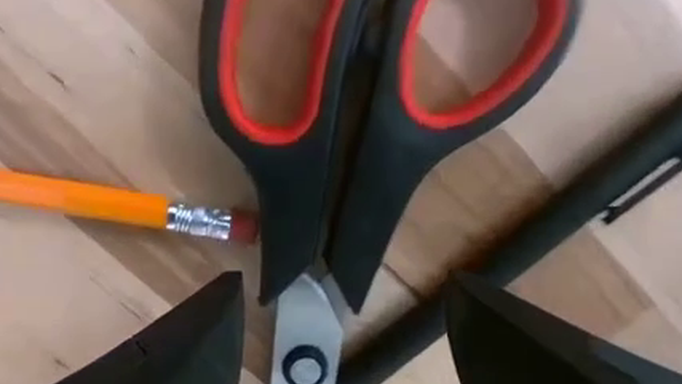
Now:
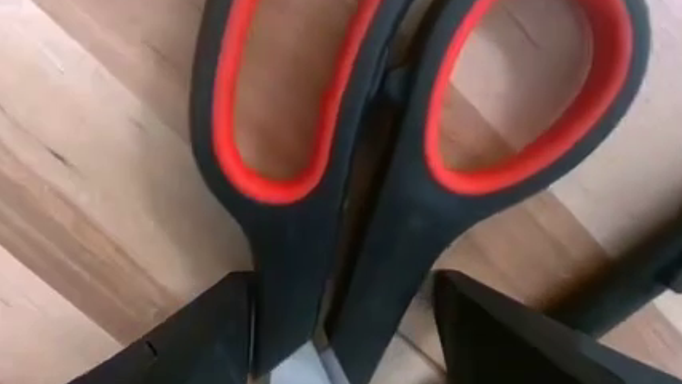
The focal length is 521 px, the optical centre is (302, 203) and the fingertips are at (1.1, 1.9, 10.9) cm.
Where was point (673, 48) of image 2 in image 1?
[601, 5]
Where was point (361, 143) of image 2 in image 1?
[346, 88]
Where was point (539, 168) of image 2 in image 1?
[494, 107]
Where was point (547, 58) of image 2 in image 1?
[496, 13]
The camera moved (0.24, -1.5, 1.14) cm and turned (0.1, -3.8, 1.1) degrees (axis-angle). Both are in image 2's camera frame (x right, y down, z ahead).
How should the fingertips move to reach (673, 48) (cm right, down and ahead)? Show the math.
In image 1: (601, 5)
Lens distortion: small
With the camera's turn undone = (601, 5) rotated by (-0.1, 3.8, -1.1) degrees = (645, -8)
Shift in y = -8 - 48 = -56 px
Pixels from centre = -8 - 203 = -211 px
Depth = (focal length × move down - pixels from centre × move ahead) / shift = (521 × (-1.5) - (-211) × 1.14) / (-56) = (-781.5 - (-240.54)) / (-56) = -540.96 / (-56) = 9.7 cm
Right of the camera = (x - centre x) × depth / focal length = (673 - 302) × 9.7 / 521 = 6.9 cm
Down from the camera = (y - centre y) × depth / focal length = (48 - 203) × 9.7 / 521 = -2.9 cm
Offset = (right, down, depth) - fingertips = (6.9, -2.9, 9.7) - (1.1, 1.9, 10.9) = (5.8, -4.8, -1.2) cm
Would the fingertips close on that exact spot? no
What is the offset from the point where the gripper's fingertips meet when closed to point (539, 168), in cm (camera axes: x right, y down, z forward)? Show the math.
In image 1: (494, 107)
Lens distortion: small
With the camera's turn undone = (494, 107) rotated by (-0.1, 3.8, -1.1) degrees = (532, 101)
Shift in y = 101 - 168 = -67 px
Pixels from centre = 101 - 203 = -102 px
Depth = (focal length × move down - pixels from centre × move ahead) / shift = (521 × (-1.5) - (-102) × 1.14) / (-67) = (-781.5 - (-116.28)) / (-67) = -665.22 / (-67) = 9.9 cm
Right of the camera = (x - centre x) × depth / focal length = (539 - 302) × 9.9 / 521 = 4.5 cm
Down from the camera = (y - centre y) × depth / focal length = (168 - 203) × 9.9 / 521 = -0.7 cm
Offset = (right, down, depth) - fingertips = (4.5, -0.7, 9.9) - (1.1, 1.9, 10.9) = (3.4, -2.6, -1.0) cm
Would the fingertips close on that exact spot? no
